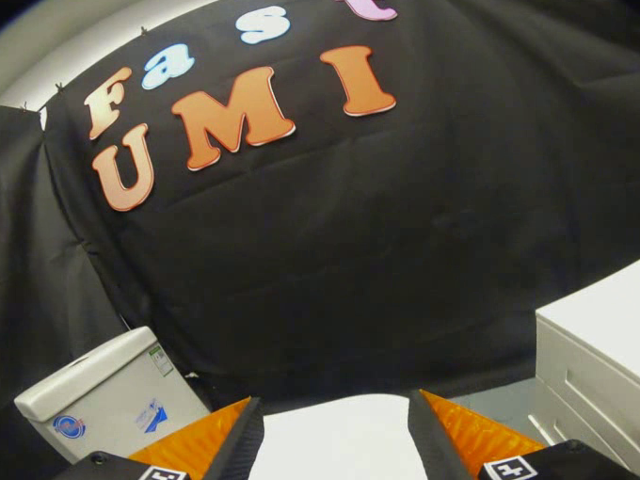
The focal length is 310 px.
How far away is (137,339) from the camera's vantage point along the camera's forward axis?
533 mm

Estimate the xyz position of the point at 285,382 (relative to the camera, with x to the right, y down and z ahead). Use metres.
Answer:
(-0.150, 0.672, 1.146)

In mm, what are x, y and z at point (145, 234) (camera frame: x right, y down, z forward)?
(-693, -44, 1091)

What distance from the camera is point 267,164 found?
3.177 ft

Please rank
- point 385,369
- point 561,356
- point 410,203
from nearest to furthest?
point 561,356, point 410,203, point 385,369

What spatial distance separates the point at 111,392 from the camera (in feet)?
1.275

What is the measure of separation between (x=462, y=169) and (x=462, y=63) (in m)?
0.478

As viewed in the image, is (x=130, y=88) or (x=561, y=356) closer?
(x=561, y=356)

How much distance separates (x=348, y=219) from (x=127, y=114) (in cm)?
106.8

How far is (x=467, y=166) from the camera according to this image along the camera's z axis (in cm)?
87.4

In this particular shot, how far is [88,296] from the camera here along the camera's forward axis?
0.992m

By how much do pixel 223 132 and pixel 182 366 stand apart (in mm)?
1206

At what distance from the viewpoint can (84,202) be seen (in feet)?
3.684

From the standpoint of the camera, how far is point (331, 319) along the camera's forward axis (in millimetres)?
1032

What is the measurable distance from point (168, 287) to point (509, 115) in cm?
147.2

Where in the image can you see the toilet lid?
(334, 472)

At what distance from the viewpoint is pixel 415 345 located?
100.2 cm

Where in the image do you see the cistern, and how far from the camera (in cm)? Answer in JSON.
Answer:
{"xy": [113, 397], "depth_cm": 38.6}

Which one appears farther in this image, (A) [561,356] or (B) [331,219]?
(B) [331,219]
